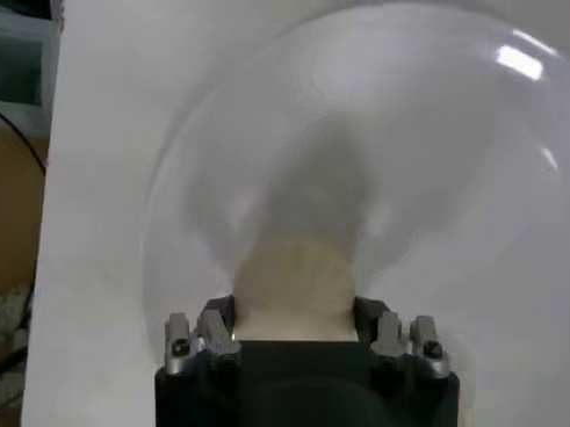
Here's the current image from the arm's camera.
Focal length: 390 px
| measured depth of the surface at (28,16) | 733 millimetres |
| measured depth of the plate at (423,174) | 249 millimetres |
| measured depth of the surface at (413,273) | 254 millimetres |
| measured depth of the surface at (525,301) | 254 millimetres |
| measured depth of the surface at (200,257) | 247 millimetres |
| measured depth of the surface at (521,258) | 251 millimetres |
